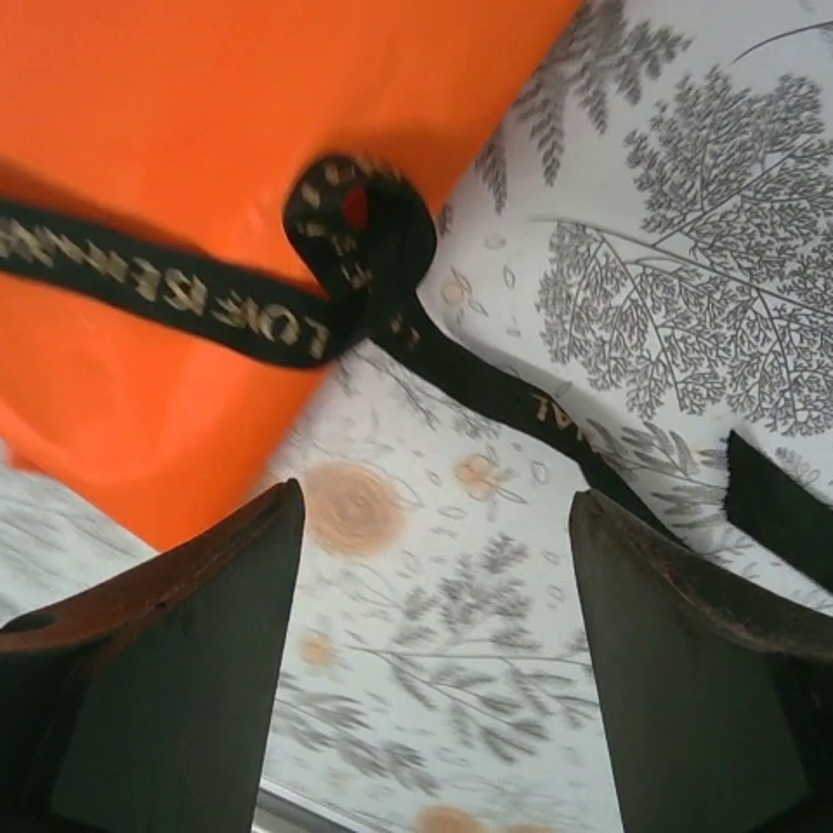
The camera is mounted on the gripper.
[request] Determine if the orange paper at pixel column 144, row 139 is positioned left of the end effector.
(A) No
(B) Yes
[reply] B
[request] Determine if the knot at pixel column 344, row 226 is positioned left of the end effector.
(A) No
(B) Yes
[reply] B
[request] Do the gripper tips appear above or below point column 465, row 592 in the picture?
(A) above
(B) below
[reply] A
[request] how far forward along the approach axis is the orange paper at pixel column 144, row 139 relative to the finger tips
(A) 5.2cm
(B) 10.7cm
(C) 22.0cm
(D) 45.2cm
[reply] B
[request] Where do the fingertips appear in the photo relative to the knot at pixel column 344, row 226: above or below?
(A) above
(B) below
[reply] B
